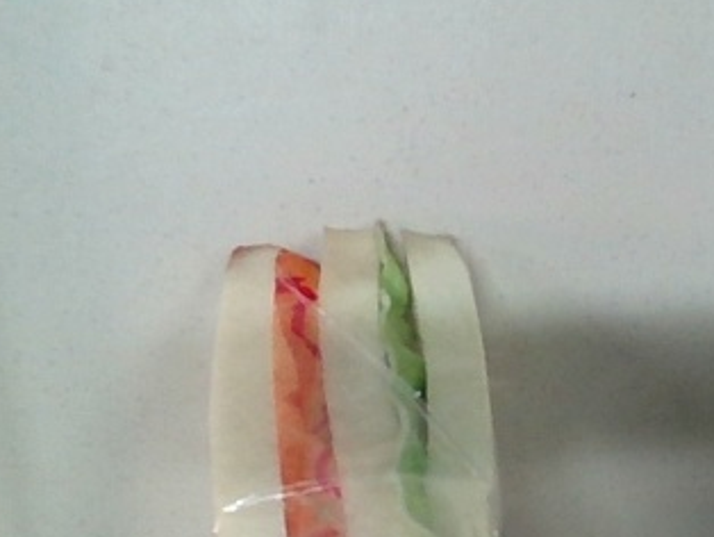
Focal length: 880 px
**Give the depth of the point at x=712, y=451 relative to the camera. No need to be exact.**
~19 cm.

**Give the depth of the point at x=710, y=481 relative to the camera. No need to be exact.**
~19 cm.

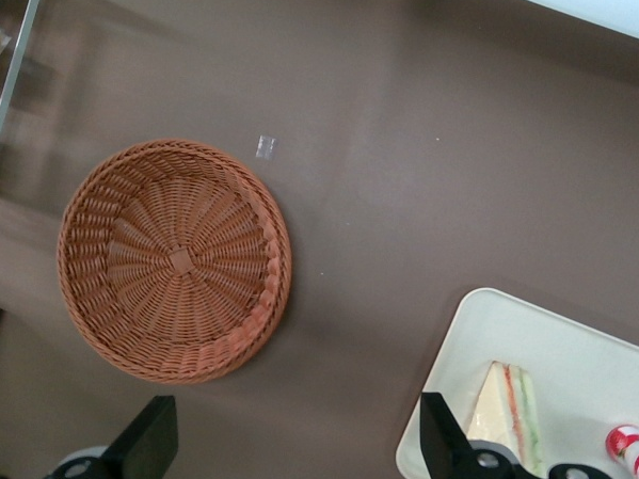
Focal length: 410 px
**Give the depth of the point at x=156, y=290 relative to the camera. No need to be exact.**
~54 cm.

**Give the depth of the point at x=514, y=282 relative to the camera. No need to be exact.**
~51 cm.

